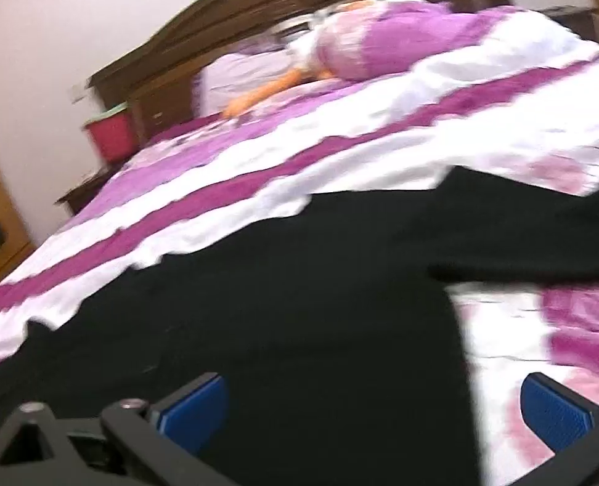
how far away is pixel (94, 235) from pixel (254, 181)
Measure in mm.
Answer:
467
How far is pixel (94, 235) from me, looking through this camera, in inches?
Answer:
36.8
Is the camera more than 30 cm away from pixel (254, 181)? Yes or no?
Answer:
yes
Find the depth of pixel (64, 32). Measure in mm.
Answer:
2060
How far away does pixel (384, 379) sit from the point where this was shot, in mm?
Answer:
232
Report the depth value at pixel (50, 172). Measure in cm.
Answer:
241.2
